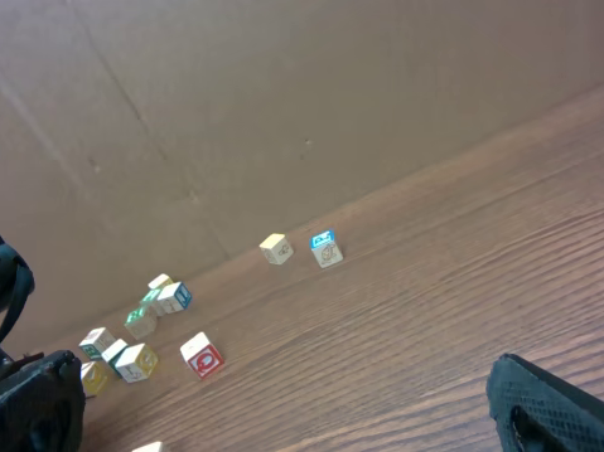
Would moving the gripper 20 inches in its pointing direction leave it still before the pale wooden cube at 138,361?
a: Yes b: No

b

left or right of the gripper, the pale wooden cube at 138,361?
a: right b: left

b

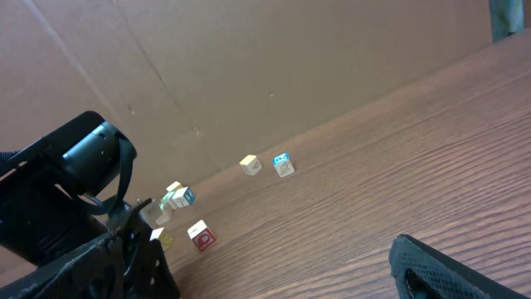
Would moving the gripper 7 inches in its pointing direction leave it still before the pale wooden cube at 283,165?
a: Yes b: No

a

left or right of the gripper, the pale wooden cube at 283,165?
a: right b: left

a

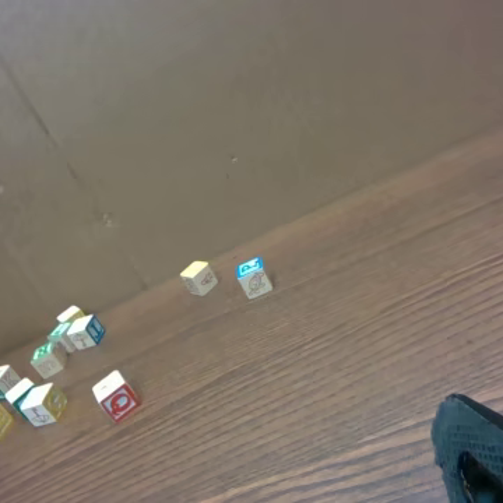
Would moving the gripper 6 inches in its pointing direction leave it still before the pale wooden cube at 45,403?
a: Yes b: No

a

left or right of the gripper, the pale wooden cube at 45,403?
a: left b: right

a

